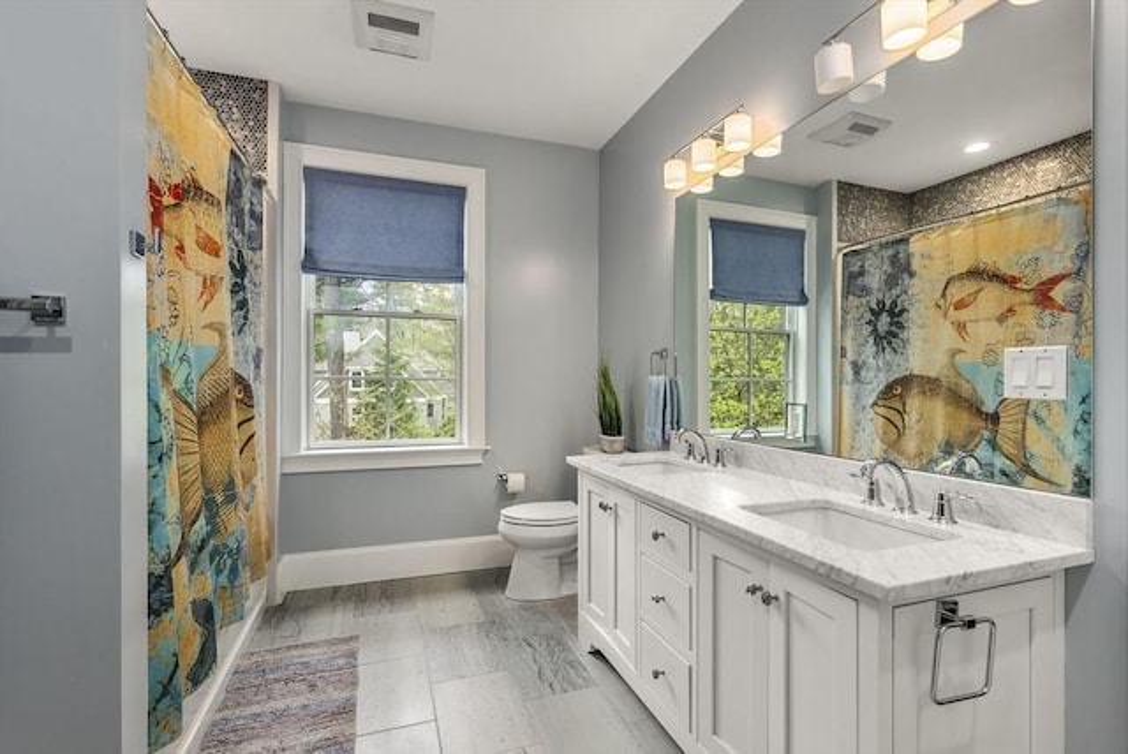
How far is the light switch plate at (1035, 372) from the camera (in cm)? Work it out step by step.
Endpoints: (1002, 372), (1068, 372)
Physical span ≈ 14.6 cm
Span in the image = 1068 - 1002 = 66 px
Focal length ≈ 540 px
Distance = focal length · physical span / span in the image = 540 · 14.6 / 66 = 119.5 cm
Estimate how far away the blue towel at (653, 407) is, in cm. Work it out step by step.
Endpoints: (654, 375), (654, 448)
Physical span ≈ 34.3 cm
Span in the image = 448 - 375 = 73 px
Distance = focal length · physical span / span in the image = 540 · 34.3 / 73 = 253.7 cm
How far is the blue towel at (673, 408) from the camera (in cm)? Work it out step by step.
Endpoints: (667, 377), (667, 441)
Physical span ≈ 29.3 cm
Span in the image = 441 - 377 = 64 px
Distance = focal length · physical span / span in the image = 540 · 29.3 / 64 = 247.2 cm
